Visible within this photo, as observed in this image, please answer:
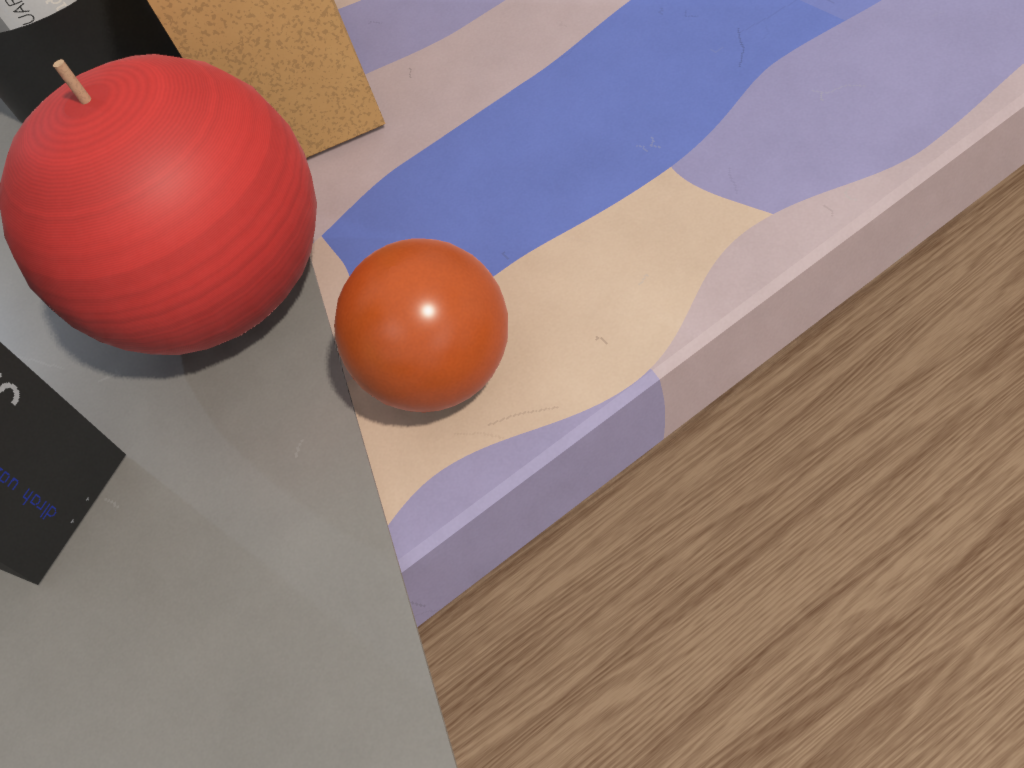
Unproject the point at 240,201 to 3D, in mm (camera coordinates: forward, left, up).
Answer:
(218, 61, 41)

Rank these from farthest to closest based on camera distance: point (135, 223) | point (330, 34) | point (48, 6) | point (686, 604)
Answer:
1. point (686, 604)
2. point (48, 6)
3. point (330, 34)
4. point (135, 223)

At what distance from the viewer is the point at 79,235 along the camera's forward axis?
0.209 m

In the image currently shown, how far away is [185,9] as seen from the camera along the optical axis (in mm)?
251

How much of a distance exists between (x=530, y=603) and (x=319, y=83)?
2.273ft

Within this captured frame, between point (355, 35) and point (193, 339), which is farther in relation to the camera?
point (355, 35)

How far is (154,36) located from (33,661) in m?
0.213

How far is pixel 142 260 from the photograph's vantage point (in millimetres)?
212

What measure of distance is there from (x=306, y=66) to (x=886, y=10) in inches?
6.52

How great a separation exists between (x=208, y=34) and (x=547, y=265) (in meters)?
0.110

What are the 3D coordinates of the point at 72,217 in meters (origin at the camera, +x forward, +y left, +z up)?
(0.209, 0.095, 0.036)

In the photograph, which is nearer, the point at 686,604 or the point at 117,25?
the point at 117,25

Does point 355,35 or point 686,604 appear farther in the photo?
point 686,604

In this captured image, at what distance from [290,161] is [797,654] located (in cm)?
71.6

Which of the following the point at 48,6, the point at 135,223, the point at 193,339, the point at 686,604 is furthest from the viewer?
the point at 686,604

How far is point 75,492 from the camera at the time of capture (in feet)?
0.767

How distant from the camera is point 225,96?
0.223 meters

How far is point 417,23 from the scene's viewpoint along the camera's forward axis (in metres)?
0.326

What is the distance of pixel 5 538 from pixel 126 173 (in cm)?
8.7

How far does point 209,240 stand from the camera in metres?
0.215

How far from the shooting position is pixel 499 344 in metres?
0.215

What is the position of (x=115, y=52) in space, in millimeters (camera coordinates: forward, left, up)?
(321, 132, 110)

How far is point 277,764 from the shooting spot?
192mm
